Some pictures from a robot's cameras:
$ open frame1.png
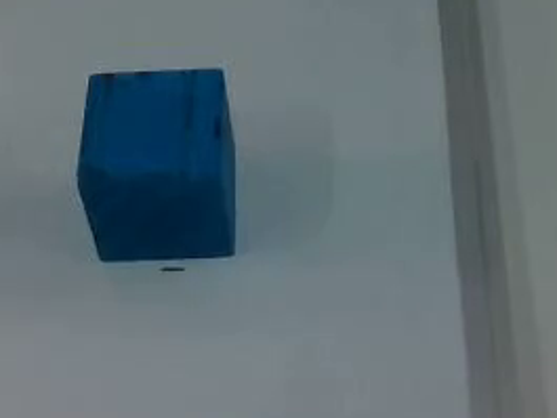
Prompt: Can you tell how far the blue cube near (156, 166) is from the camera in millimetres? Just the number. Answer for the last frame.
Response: 425

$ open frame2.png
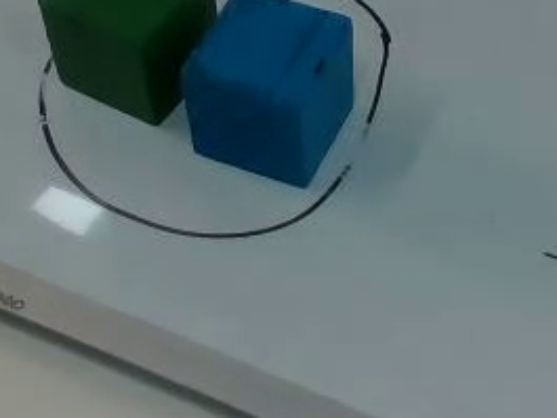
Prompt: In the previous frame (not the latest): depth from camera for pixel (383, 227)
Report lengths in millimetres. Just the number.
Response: 467

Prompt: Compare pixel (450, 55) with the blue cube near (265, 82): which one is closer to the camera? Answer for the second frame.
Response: blue cube near (265, 82)

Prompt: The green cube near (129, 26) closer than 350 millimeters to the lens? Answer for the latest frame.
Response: No.

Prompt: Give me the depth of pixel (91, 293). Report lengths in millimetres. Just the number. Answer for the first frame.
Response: 460

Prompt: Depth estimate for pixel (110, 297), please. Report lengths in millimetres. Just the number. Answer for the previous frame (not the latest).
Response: 458

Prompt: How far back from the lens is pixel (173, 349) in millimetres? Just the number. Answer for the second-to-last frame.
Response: 442

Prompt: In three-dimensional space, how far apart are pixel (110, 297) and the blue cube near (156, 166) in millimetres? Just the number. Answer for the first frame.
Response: 59

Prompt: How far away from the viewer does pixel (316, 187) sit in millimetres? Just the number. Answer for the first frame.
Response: 482

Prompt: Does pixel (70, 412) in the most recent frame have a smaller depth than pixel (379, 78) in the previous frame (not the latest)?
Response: Yes.

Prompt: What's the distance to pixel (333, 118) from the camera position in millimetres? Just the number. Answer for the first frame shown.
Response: 503

